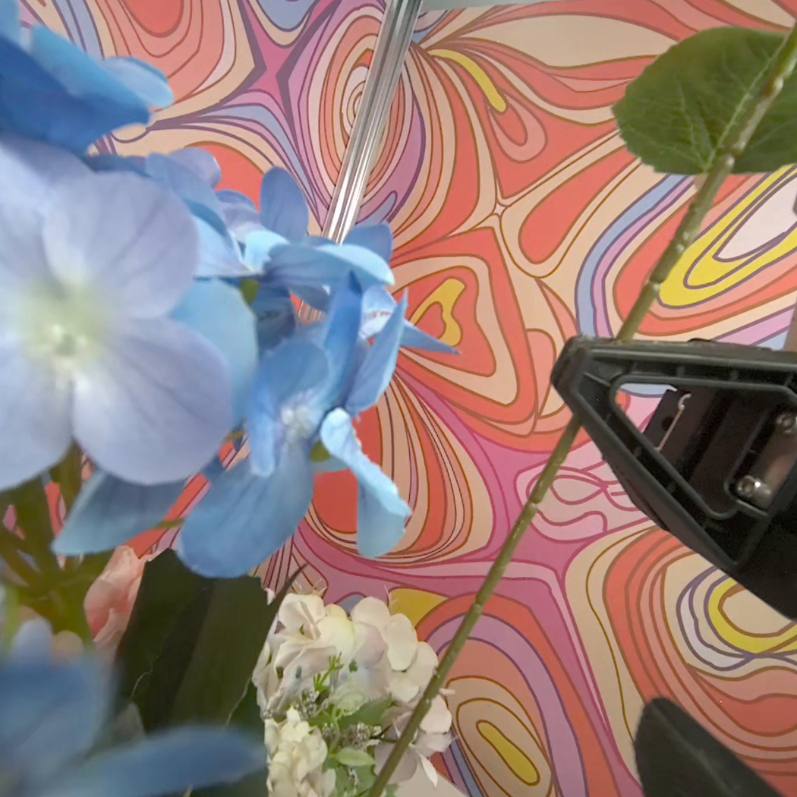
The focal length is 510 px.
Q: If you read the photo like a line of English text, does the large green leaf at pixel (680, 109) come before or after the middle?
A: After.
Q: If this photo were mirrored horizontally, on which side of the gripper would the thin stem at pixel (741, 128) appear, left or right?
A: Left.
